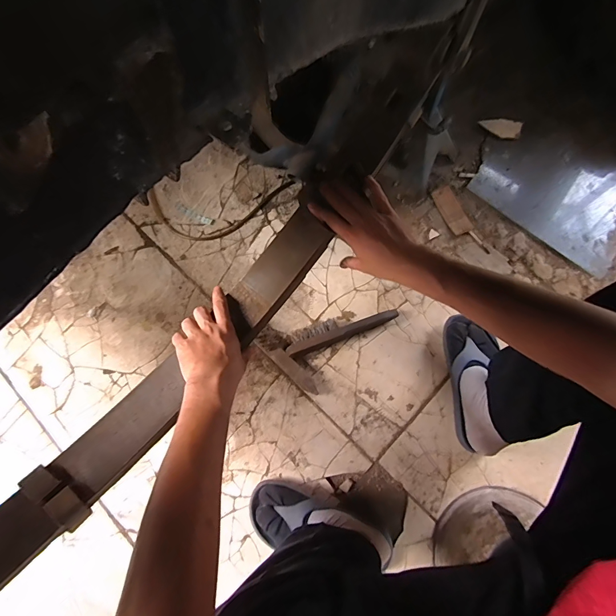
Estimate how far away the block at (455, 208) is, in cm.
80.5
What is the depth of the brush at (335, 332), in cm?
71.0
